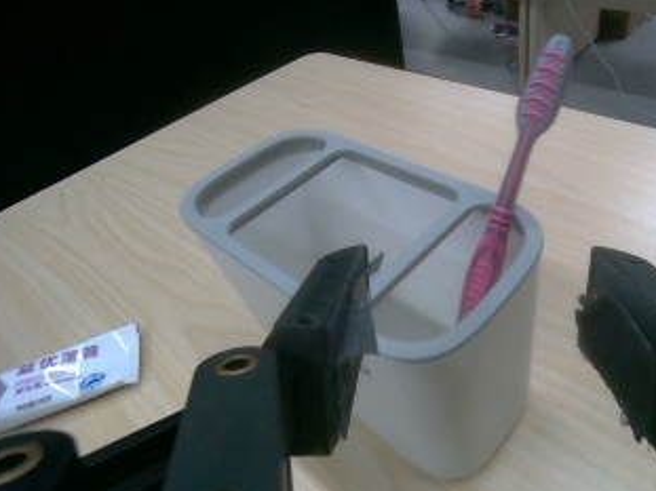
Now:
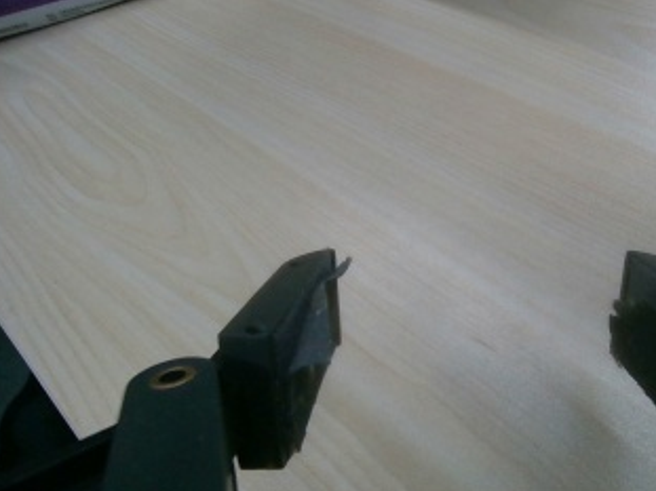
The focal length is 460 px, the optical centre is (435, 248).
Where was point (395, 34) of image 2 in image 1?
out of view
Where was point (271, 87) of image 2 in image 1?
out of view
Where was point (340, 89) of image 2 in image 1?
out of view
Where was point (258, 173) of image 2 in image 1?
out of view
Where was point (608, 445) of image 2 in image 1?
out of view
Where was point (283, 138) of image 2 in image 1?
out of view
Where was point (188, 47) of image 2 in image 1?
out of view
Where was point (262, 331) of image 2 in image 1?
on the gripper
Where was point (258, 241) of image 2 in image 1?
out of view
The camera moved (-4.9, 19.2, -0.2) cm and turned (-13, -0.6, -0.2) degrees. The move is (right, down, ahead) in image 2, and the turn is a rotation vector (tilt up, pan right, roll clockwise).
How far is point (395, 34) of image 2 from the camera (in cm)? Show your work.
Match in image 1: out of view, so can't triangulate
Depth by eye ≈ 22.5 cm
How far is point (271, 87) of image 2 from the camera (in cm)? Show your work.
Match in image 1: out of view, so can't triangulate
Depth by eye ≈ 21.5 cm
